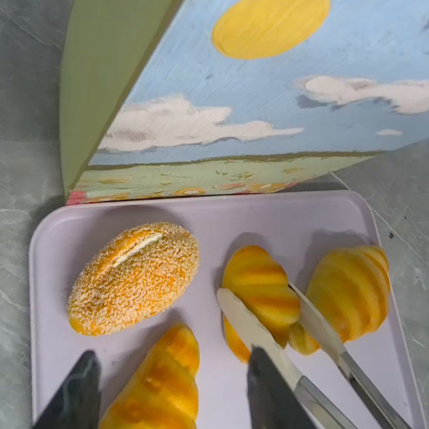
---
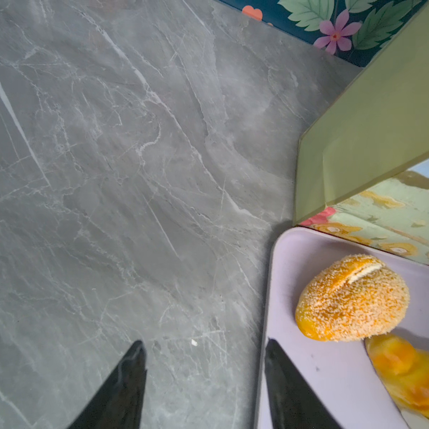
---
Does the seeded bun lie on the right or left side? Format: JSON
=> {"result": "right"}
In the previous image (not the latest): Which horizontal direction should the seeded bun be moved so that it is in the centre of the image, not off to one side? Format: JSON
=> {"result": "right"}
